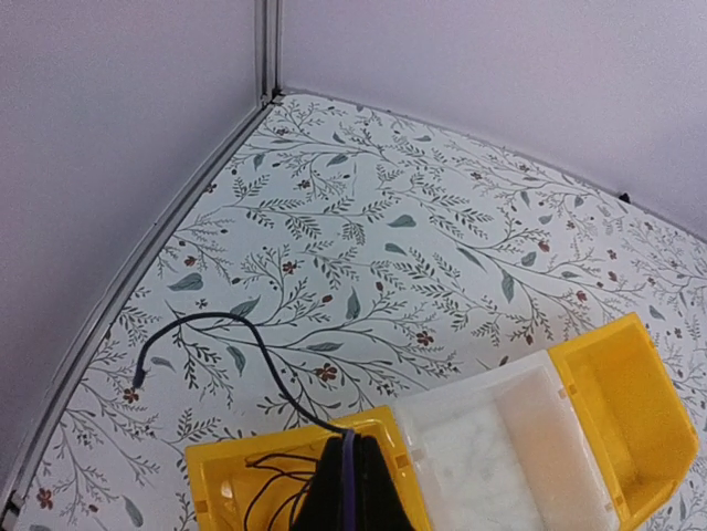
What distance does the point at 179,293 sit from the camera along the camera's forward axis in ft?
1.04

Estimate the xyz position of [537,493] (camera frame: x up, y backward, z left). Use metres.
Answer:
(-0.185, -0.234, -0.149)

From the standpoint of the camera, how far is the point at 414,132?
50.4cm

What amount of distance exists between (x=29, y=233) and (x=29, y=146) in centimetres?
7.1

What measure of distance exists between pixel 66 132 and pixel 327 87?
411mm

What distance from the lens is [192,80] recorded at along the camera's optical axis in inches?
15.22

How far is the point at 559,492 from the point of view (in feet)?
0.69

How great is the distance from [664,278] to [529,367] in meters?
0.37

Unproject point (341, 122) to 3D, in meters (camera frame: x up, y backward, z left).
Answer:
(0.190, -0.497, 0.011)

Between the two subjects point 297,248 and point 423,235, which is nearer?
point 297,248

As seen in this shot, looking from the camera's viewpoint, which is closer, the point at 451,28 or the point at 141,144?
the point at 141,144

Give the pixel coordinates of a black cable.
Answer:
(211, 315)

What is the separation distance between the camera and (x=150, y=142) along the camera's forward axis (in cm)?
35.4

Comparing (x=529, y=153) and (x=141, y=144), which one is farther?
(x=529, y=153)

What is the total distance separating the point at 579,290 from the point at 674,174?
0.34m

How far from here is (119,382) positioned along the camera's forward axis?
0.26 metres

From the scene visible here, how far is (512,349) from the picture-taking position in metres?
0.32

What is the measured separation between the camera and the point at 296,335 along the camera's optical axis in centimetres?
30.9
